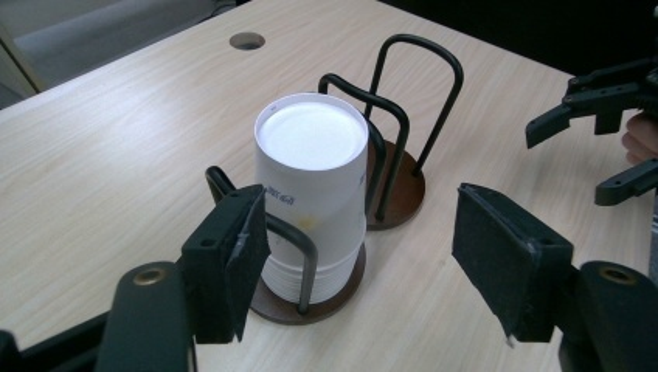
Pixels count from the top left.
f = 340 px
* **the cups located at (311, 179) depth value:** 5.8 inches
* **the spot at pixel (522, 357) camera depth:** 9.4 inches
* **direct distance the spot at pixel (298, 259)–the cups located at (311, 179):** 2.6 inches
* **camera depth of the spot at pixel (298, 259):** 7.6 inches
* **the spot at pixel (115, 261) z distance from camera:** 10.2 inches
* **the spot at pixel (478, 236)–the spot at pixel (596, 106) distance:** 10.5 inches
